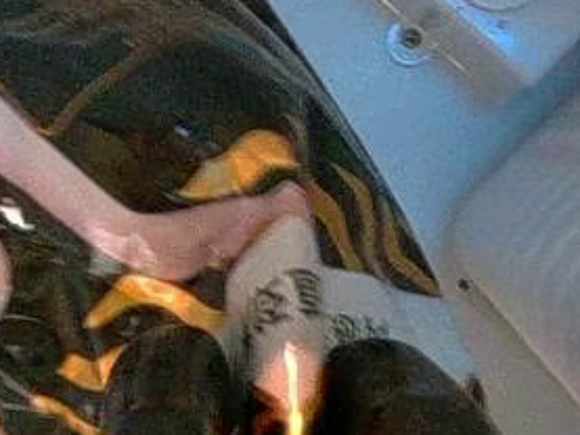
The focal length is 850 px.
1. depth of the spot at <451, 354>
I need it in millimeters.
120 millimeters.
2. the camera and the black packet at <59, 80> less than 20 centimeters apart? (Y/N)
Y.
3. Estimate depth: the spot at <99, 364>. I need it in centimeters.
11.6 centimeters.
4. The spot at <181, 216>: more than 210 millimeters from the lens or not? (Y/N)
N.
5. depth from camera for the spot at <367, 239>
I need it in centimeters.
12.2 centimeters.
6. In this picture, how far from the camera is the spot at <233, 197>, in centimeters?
11.6 centimeters.
